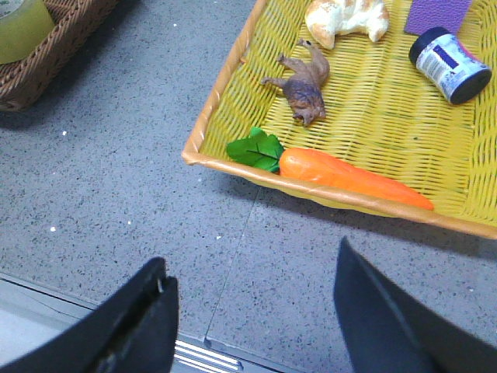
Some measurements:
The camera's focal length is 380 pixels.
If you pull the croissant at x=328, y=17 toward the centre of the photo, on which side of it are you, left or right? Left.
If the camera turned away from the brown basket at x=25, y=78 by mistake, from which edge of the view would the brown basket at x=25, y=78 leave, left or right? Left.
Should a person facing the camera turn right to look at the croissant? No.
